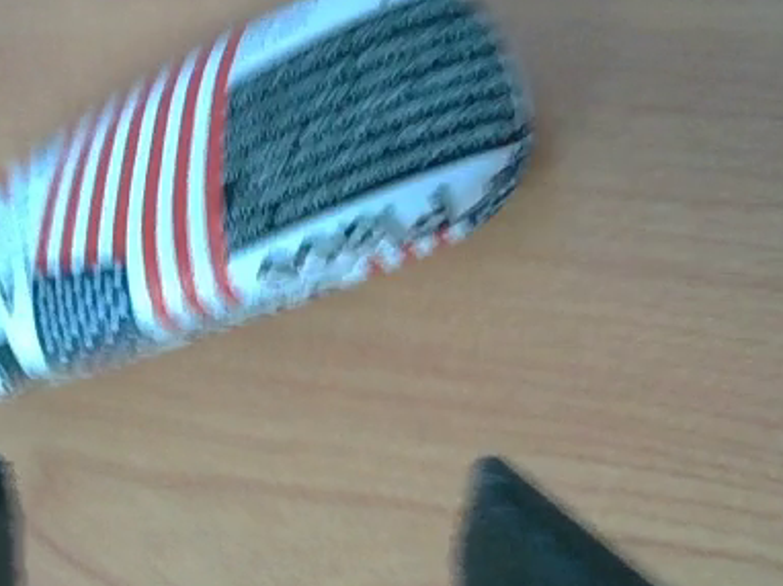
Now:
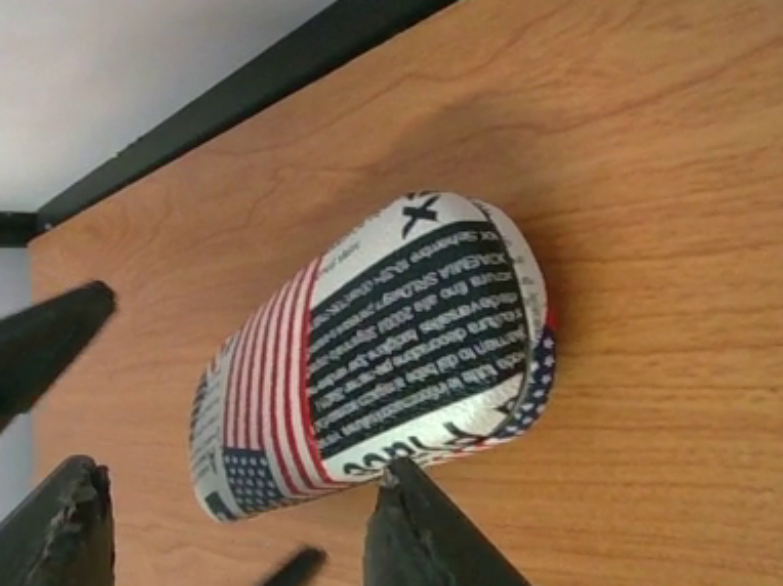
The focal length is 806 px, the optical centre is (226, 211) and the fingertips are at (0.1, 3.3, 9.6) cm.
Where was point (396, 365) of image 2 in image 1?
[373, 132]
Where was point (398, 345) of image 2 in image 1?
[378, 109]
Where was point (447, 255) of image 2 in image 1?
[453, 25]
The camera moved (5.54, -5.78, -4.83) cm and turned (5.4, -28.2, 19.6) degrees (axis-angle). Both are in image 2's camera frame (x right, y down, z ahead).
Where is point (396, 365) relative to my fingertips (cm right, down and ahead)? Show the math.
Same point in image 1: (373, 132)
Lens distortion: small
Corrected for the turn = (373, 132) rotated by (-5.4, 28.2, -19.6) degrees = (820, 65)
Parallax in x = 820 − 396 = 424 px
Pixels from centre = 820 − 226 = 594 px
Depth = (focal length × move right − pixels from centre × move ahead) / parallax = (806 × 5.54 − 594 × (-4.83)) / 424 = (4465.24 − (-2869.02)) / 424 = 7334.26 / 424 = 17.3 cm
Right of the camera = (x − centre x) × depth / focal length = (396 − 226) × 17.3 / 806 = 3.6 cm
Down from the camera = (y − centre y) × depth / focal length = (365 − 211) × 17.3 / 806 = 3.3 cm
From the fingertips = (right, down, depth) − fingertips = (3.6, 3.3, 17.3) − (0.1, 3.3, 9.6) = (3.5, 0.0, 7.7) cm
Between the fingers? no
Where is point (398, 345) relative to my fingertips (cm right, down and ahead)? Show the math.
Same point in image 1: (378, 109)
Lens distortion: small
Corrected for the turn = (378, 109) rotated by (-5.4, 28.2, -19.6) degrees = (815, 36)
Parallax in x = 815 − 398 = 417 px
Pixels from centre = 815 − 226 = 589 px
Depth = (focal length × move right − pixels from centre × move ahead) / parallax = (806 × 5.54 − 589 × (-4.83)) / 417 = (4465.24 − (-2844.87)) / 417 = 7310.11 / 417 = 17.5 cm
Right of the camera = (x − centre x) × depth / focal length = (398 − 226) × 17.5 / 806 = 3.7 cm
Down from the camera = (y − centre y) × depth / focal length = (345 − 211) × 17.5 / 806 = 2.9 cm
From the fingertips = (right, down, depth) − fingertips = (3.7, 2.9, 17.5) − (0.1, 3.3, 9.6) = (3.6, -0.4, 7.9) cm
Between the fingers? no
